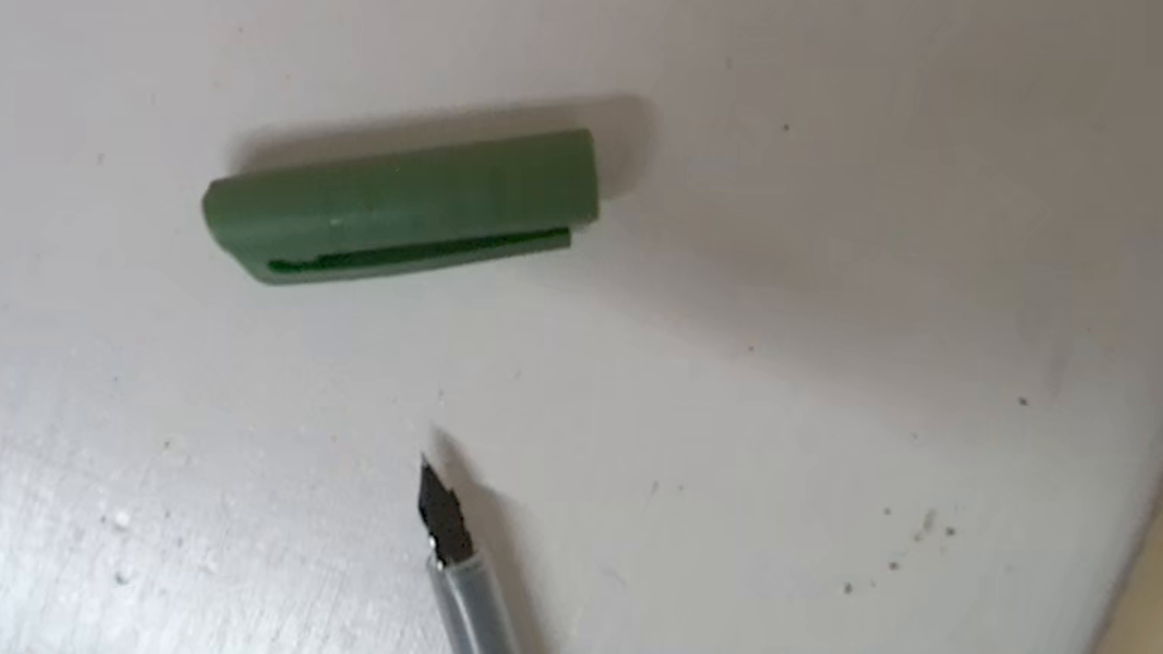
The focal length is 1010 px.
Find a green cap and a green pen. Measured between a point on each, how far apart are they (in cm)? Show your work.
Green cap: pixel (424, 208), depth ≈ 14.7 cm
Green pen: pixel (484, 647), depth ≈ 16.3 cm
Gap across the image ≈ 6.7 cm
Depth gap = 16.3 - 14.7 = 1.6 cm
Total distance = √(gap across the image² + depth gap²) = √(6.7² + 1.6²) = 6.9 cm
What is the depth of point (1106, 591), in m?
0.157
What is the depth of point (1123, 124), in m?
0.148
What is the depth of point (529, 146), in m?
0.145
